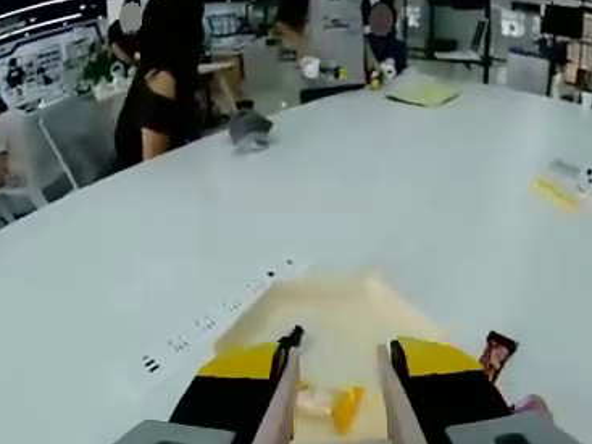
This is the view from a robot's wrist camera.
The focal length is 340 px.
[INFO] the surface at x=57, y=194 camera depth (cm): 138.4
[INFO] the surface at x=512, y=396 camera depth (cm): 25.1
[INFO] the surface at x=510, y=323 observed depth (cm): 32.6
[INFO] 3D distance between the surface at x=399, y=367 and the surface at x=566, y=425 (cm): 29.4
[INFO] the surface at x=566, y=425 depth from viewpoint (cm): 20.2
